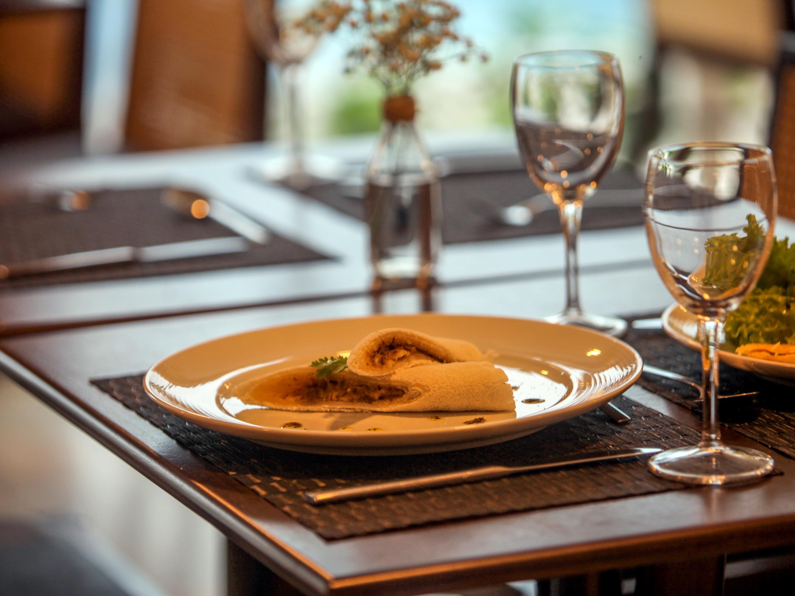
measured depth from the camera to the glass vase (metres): 1.349
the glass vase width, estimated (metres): 0.058
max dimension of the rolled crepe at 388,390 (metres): 0.142
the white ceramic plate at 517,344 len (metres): 0.275
